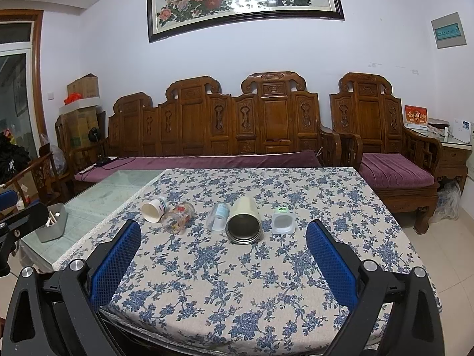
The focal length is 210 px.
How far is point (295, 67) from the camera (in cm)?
144.1
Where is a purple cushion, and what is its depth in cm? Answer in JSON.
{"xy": [304, 159], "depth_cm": 135.5}
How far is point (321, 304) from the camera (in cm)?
28.8
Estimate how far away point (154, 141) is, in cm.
187.6
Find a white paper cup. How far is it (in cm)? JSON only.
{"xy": [153, 208], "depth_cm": 61.5}
